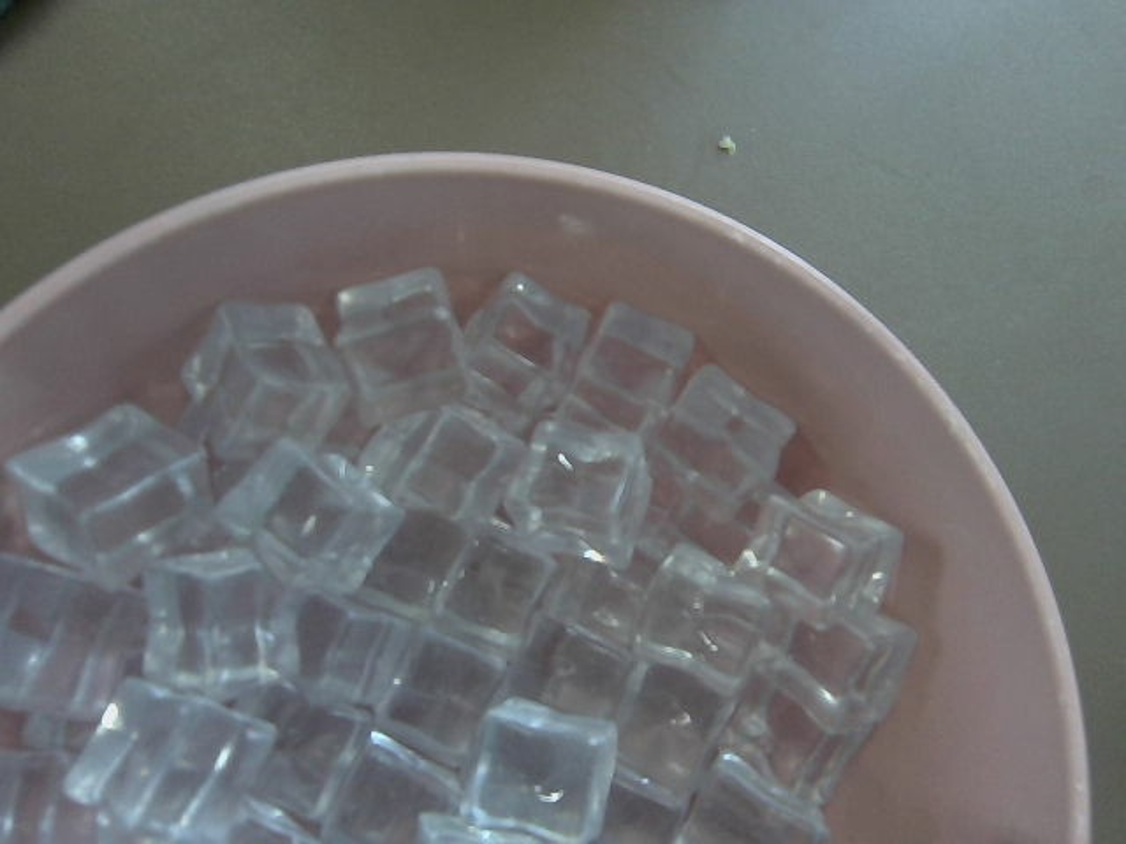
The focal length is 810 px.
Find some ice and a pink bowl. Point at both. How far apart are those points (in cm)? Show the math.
Ice: at (115, 491), depth ~ 13.7 cm
Pink bowl: at (979, 756), depth ~ 15.2 cm
Difference in the image plane ~ 16.2 cm
Depth difference = 15.2 - 13.7 = 1.5 cm
Straight-line distance = sqrt(difference in the image plane**2 + depth difference**2) = sqrt(16.2**2 + 1.5**2) = 16.3 cm
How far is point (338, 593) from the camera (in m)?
0.159
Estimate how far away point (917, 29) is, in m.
0.275
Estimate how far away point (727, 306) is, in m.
0.156
